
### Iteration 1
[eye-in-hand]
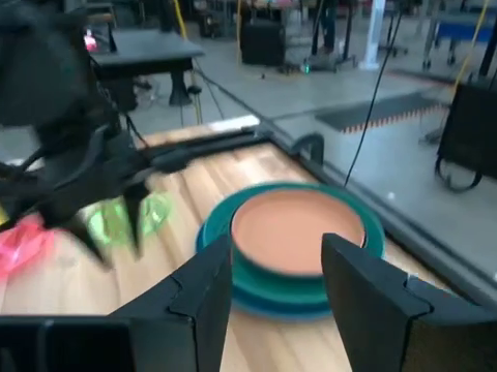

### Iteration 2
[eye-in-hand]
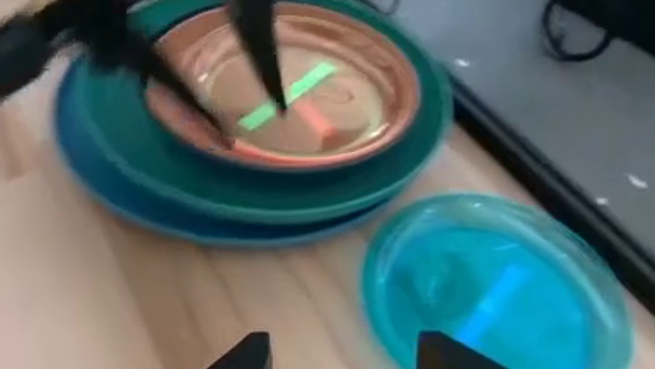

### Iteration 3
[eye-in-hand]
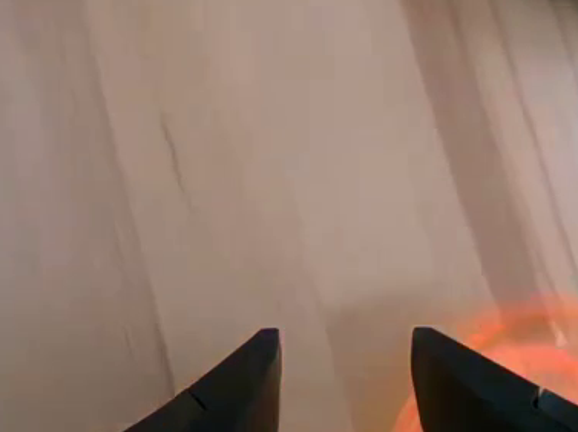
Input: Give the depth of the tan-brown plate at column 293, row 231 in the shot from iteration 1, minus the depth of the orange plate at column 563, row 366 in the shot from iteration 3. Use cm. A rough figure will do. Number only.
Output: 31
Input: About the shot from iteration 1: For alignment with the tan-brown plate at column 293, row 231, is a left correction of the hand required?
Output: No.
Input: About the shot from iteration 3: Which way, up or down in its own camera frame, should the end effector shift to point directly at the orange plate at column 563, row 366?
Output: down
